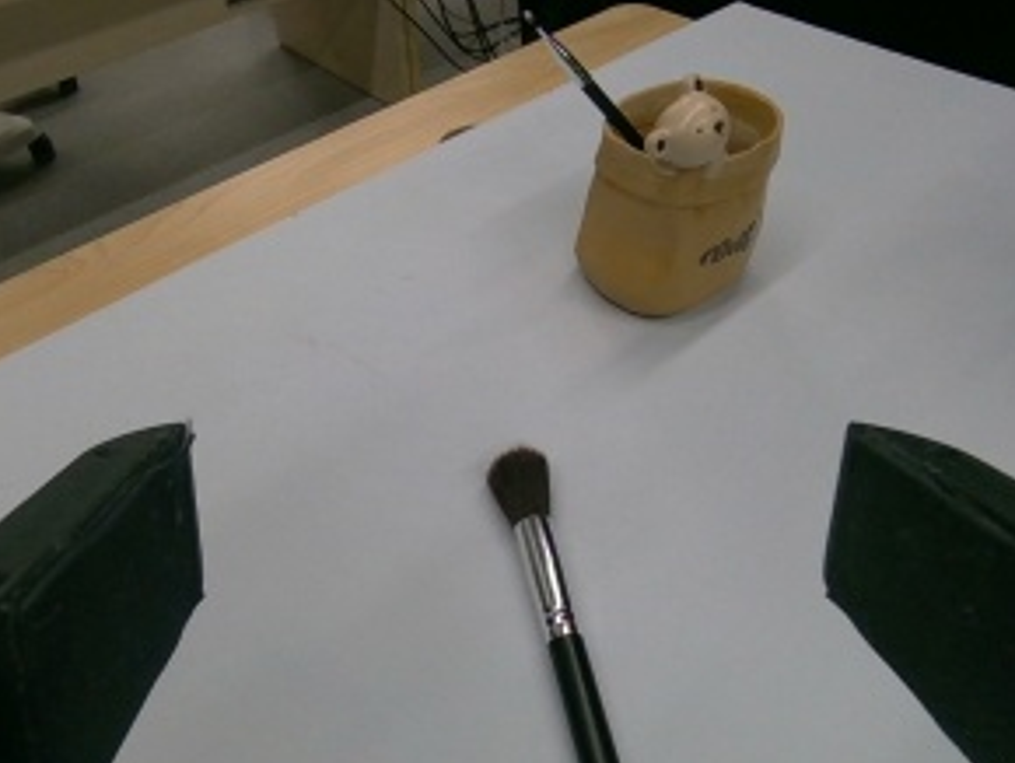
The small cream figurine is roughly 2.6 cm across.
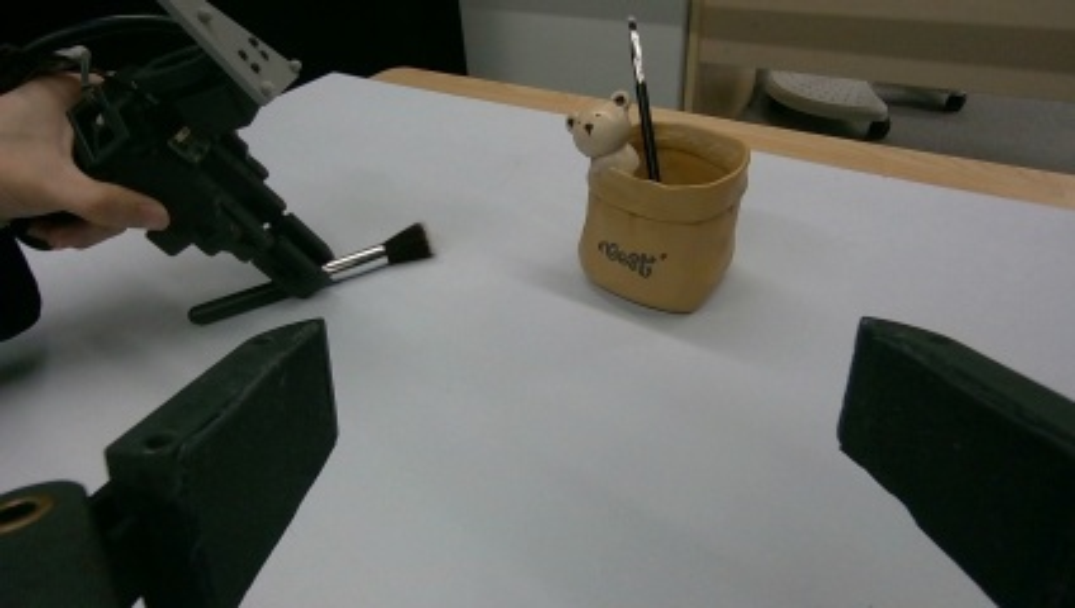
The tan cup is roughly 7.2 cm across.
